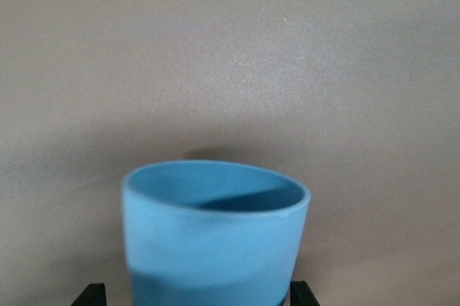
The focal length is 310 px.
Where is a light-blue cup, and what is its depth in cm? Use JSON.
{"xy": [213, 227], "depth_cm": 10.2}
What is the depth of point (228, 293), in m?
0.110
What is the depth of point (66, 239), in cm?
17.0
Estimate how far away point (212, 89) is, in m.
0.158
